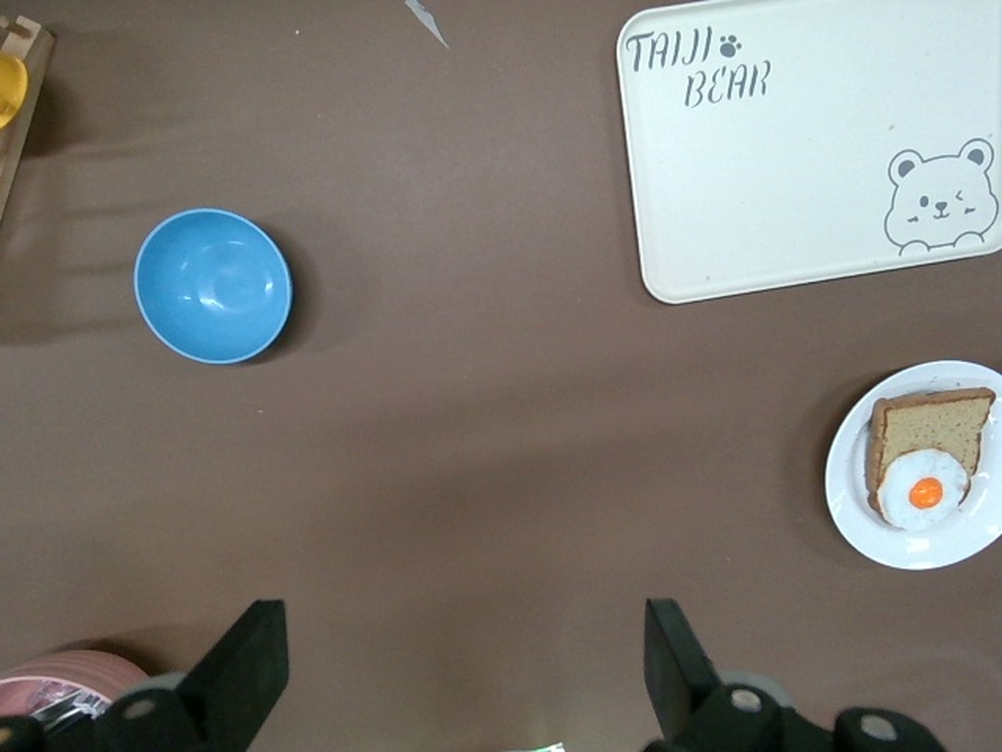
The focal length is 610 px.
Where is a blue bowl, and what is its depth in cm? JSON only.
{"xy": [212, 285], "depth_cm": 56.7}
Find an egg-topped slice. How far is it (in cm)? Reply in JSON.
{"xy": [932, 458], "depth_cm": 59.8}
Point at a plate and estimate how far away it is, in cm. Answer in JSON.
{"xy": [854, 508], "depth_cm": 62.9}
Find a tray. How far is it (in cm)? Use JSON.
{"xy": [814, 144], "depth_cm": 57.3}
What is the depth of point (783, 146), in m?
0.572
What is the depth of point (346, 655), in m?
0.658
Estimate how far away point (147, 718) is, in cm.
10.1
